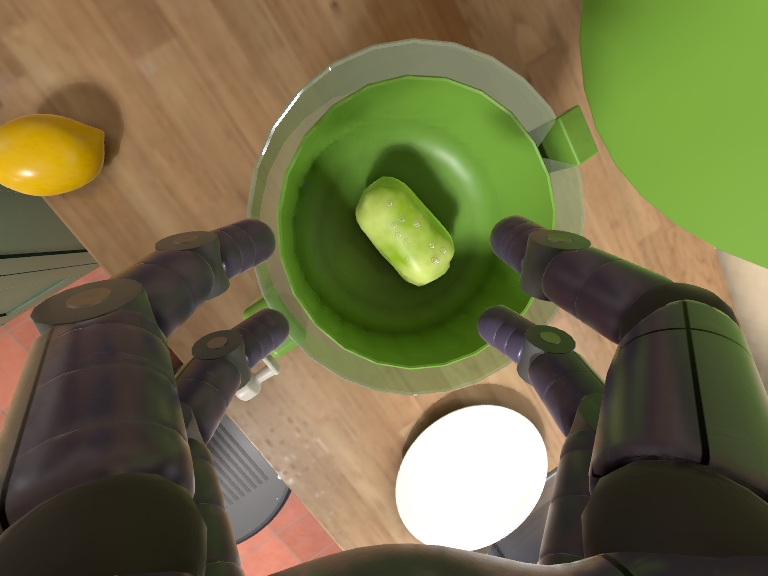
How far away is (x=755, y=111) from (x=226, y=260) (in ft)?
0.825

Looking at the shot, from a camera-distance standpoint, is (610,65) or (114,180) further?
(114,180)

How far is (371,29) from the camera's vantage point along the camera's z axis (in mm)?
330

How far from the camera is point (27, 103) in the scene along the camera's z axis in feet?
0.956

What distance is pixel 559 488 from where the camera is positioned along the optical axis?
0.089 m

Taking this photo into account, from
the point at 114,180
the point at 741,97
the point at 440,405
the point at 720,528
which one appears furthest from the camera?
the point at 440,405

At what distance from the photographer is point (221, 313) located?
34.8cm

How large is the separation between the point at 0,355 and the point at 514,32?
65.96 inches

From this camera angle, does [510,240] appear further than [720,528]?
Yes

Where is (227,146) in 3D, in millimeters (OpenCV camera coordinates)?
(-151, -137, 324)

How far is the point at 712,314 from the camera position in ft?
0.227

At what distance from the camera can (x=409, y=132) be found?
329 mm

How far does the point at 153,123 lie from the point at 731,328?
1.330 feet

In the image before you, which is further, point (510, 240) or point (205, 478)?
point (510, 240)

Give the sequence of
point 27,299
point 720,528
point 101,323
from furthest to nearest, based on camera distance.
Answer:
point 27,299 → point 101,323 → point 720,528

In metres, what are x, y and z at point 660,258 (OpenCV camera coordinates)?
(0.357, -0.038, 0.434)

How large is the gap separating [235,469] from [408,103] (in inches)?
45.72

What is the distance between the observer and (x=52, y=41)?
288mm

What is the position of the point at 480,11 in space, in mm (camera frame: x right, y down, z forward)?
(99, -285, 346)

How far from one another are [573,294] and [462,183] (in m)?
0.283

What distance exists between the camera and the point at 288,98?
0.327 m

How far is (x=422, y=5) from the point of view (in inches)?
13.20

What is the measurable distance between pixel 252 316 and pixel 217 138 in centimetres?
24.9
